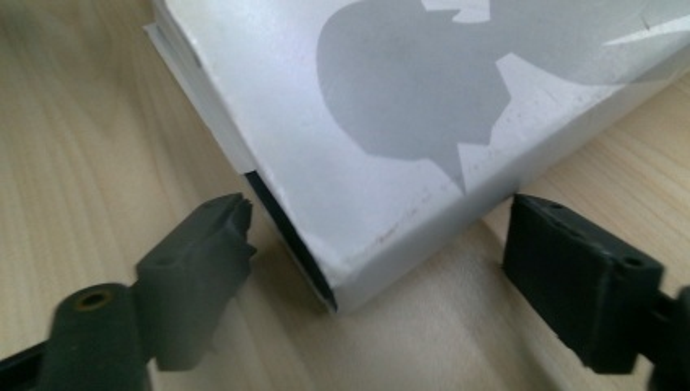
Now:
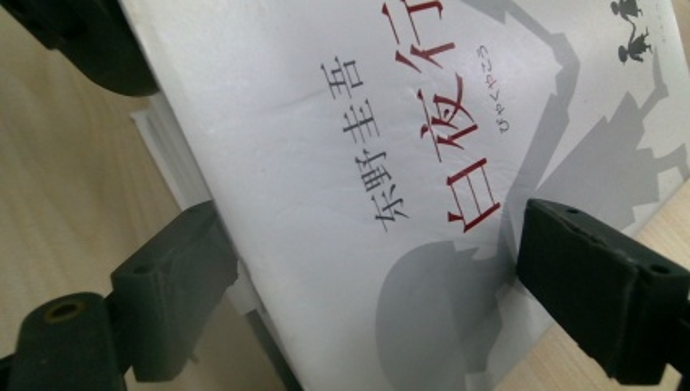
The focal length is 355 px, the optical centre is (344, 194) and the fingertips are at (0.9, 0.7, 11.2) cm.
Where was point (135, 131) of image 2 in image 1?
[148, 40]
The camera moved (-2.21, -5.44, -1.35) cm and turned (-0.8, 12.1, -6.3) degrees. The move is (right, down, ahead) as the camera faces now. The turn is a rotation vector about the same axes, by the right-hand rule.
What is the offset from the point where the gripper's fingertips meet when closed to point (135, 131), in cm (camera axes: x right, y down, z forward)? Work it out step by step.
Match in image 1: (148, 40)
Lens distortion: small
Corrected for the turn = (148, 40) rotated by (0.8, -12.1, 6.3) degrees = (57, -19)
Shift in y = -19 - 131 = -150 px
Pixels from centre = -19 - 194 = -213 px
Depth = (focal length * move down - pixels from centre * move ahead) / shift = (355 * (-5.44) - (-213) * (-1.35)) / (-150) = (-1931.2 - 287.55) / (-150) = -2218.75 / (-150) = 14.8 cm
Right of the camera = (x - centre x) * depth / focal length = (135 - 344) * 14.8 / 355 = -8.7 cm
Down from the camera = (y - centre y) * depth / focal length = (131 - 194) * 14.8 / 355 = -2.6 cm
Offset = (right, down, depth) - fingertips = (-8.7, -2.6, 14.8) - (0.9, 0.7, 11.2) = (-9.6, -3.3, 3.6) cm
Would closing now pinch that exact spot? no
